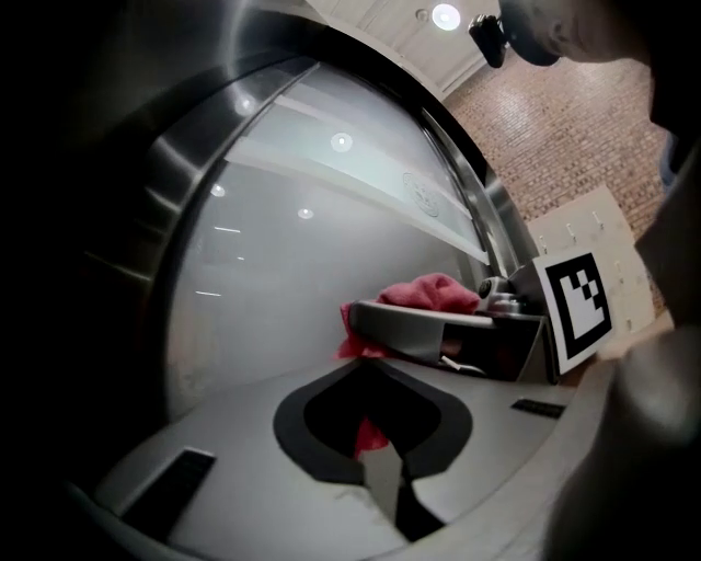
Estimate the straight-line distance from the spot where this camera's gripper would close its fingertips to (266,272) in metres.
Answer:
0.116

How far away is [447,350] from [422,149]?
2.568 feet

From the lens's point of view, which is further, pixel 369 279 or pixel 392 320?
pixel 369 279

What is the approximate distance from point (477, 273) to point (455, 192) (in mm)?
372

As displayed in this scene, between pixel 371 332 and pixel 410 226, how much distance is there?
238 mm

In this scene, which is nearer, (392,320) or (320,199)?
(392,320)

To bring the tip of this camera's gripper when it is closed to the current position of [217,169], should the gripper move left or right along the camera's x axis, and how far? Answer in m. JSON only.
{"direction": "left", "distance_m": 0.155}

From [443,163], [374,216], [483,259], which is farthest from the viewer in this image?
[443,163]

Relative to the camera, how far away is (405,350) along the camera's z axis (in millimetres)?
96

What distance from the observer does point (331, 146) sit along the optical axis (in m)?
0.231

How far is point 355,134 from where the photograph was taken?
291 millimetres

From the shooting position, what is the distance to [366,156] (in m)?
0.282

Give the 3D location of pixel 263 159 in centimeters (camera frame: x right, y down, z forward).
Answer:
(-10.9, -14.0, 15.5)

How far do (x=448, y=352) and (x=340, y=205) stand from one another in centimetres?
20.0

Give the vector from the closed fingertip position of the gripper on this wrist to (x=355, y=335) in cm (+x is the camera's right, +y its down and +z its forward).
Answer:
(-0.9, -1.2, 0.4)

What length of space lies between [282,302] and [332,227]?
0.105m

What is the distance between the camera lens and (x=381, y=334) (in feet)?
0.345

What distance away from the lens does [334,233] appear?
0.193 metres

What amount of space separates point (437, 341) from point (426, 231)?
285 millimetres

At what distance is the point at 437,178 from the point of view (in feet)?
1.708

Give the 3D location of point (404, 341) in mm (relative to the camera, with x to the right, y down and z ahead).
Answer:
(30, 40, 97)

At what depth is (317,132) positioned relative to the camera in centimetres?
22.4

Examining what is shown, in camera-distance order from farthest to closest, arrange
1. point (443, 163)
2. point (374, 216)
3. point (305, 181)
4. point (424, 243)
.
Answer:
point (443, 163), point (424, 243), point (374, 216), point (305, 181)

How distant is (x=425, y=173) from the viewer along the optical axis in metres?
0.454

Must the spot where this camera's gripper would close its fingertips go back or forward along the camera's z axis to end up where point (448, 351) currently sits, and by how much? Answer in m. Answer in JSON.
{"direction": "back", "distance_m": 0.021}

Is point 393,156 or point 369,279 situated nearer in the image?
point 369,279

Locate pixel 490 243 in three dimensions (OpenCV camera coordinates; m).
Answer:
(0.449, -0.115, 0.460)
